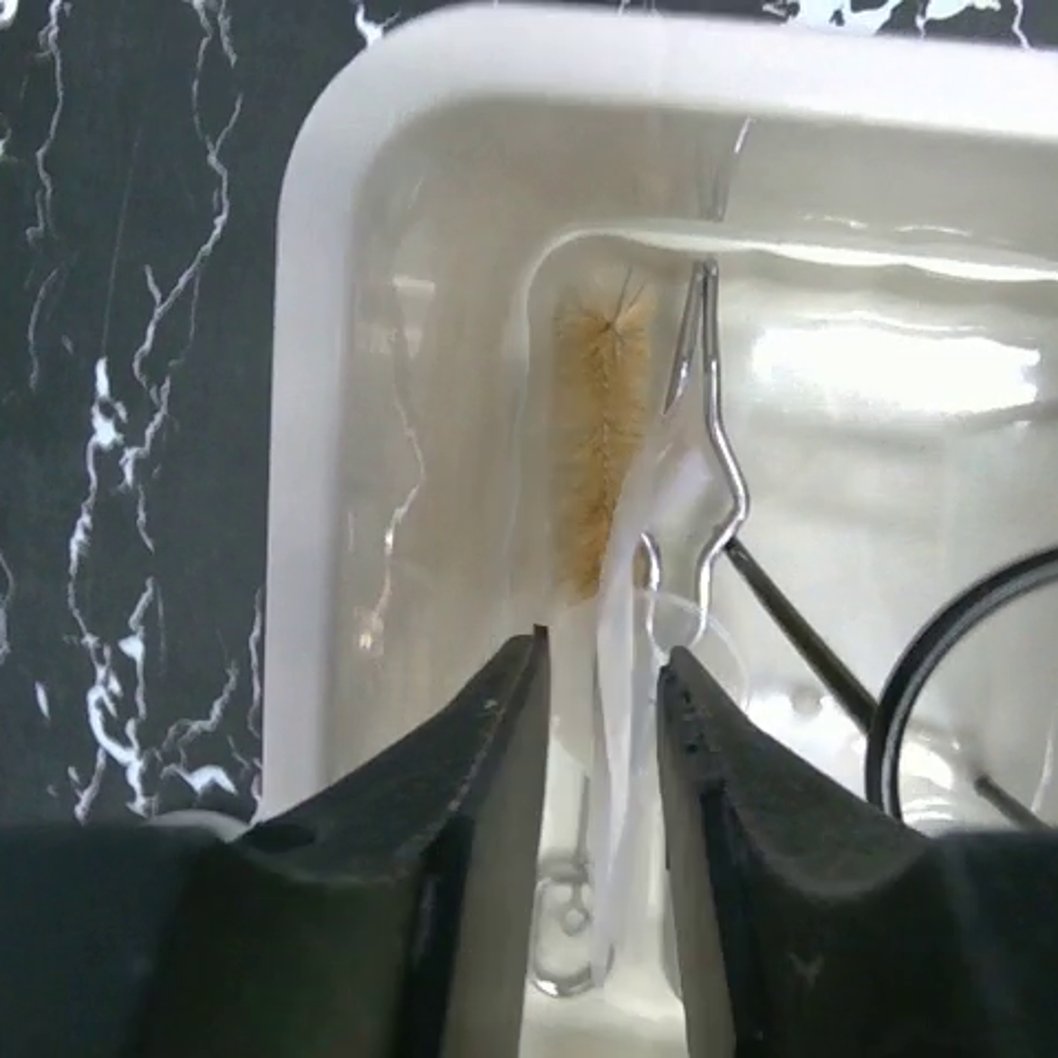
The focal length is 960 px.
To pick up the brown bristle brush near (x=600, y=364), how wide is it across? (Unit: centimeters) Probably around 2.4 centimeters.
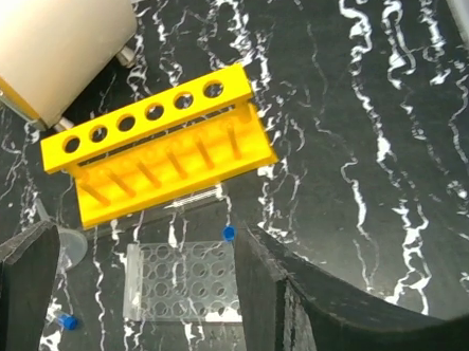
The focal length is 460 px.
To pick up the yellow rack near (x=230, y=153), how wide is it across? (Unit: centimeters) Probably around 11.6 centimeters.
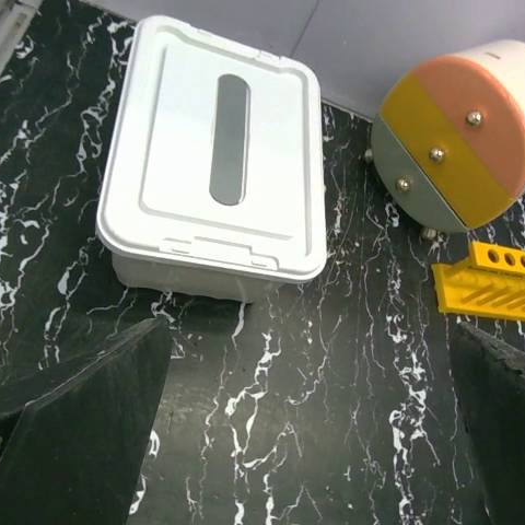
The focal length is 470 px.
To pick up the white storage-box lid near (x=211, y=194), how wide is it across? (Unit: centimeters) Probably around 20.9 centimeters.
